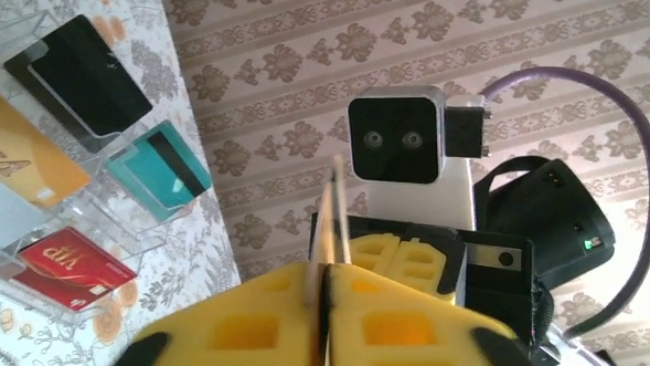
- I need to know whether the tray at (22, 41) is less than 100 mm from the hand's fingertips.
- Nope.
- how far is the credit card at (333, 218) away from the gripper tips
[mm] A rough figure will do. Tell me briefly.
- Around 18 mm to the credit card at (333, 218).
